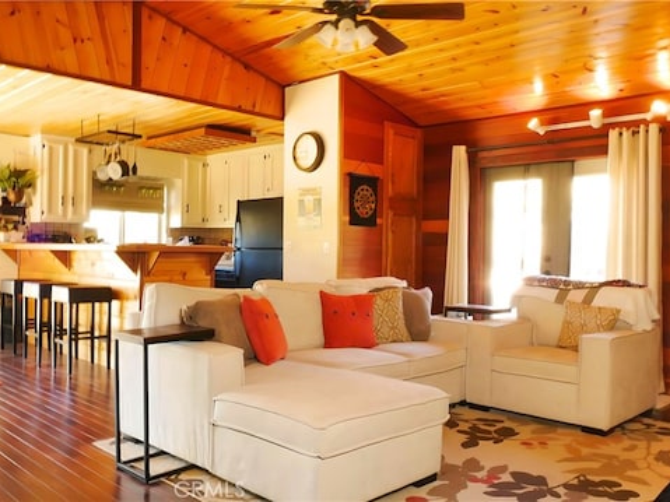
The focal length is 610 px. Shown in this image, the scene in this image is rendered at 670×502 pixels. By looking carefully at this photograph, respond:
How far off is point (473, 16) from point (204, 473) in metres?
3.43

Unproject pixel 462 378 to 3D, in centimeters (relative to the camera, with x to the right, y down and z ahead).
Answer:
(90, 91, 437)

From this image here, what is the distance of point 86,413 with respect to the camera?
3.92 m

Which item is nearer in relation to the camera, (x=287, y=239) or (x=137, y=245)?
(x=137, y=245)

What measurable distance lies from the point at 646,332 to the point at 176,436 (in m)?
3.17

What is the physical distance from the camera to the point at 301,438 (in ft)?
7.90

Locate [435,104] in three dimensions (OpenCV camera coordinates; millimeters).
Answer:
(967, -1417, 5902)

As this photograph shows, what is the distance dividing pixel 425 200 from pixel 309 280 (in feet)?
5.46

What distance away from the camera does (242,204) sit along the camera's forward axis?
7452mm

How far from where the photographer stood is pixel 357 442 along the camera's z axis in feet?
8.21

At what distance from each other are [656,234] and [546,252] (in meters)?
1.07

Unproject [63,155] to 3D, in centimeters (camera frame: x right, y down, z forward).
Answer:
(-325, -114, 709)

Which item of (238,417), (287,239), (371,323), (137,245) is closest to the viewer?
(238,417)

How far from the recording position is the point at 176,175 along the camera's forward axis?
8.17 meters

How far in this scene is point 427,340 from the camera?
4461mm

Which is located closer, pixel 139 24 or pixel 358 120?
pixel 139 24

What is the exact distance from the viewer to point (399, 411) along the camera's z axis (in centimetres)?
270

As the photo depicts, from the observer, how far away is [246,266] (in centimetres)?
714

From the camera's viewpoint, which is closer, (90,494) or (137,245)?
(90,494)

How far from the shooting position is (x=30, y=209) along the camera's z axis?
7.03 m

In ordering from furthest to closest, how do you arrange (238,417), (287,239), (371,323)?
(287,239)
(371,323)
(238,417)

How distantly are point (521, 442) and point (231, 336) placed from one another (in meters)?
1.80

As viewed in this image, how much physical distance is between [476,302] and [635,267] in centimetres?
162
